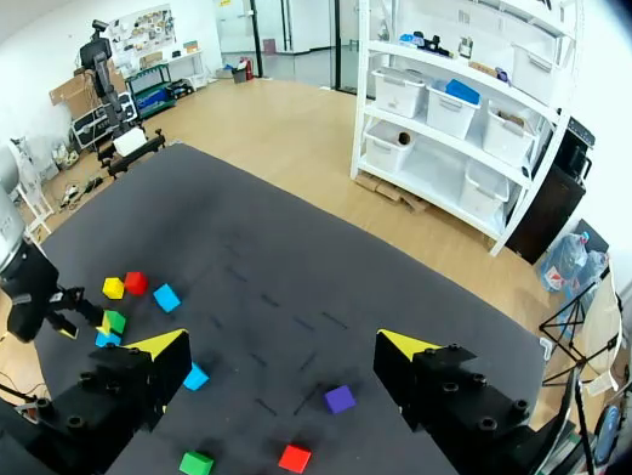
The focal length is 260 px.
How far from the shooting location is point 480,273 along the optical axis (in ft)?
4.112

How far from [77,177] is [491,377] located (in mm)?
3499

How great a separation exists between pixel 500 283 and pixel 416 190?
30.38 inches

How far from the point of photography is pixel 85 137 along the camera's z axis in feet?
6.581

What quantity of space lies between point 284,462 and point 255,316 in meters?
0.221

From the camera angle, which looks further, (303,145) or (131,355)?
(303,145)

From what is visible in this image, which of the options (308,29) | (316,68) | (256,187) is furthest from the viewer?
(316,68)

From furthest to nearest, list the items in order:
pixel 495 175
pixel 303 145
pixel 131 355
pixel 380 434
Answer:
pixel 303 145
pixel 495 175
pixel 380 434
pixel 131 355

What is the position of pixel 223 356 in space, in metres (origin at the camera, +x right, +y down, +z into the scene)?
(-0.130, 0.172, 0.325)

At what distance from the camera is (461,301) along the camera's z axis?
15.28 inches

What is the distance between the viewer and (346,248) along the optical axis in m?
0.461

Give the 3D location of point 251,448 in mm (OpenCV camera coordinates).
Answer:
(-75, 273, 240)

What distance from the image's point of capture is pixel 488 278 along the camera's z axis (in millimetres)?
1232

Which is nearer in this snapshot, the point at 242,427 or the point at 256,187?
the point at 242,427

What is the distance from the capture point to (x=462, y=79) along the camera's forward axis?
117.4 cm

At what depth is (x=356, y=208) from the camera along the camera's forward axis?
157.7cm

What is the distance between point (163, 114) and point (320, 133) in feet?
7.462

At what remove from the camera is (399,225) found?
149.1 cm

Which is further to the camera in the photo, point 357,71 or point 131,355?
point 357,71

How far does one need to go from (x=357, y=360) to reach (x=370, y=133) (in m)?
1.464

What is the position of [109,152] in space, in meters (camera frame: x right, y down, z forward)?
(-2.054, -0.893, 1.870)

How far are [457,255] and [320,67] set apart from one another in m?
3.052

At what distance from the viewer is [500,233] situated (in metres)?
1.258
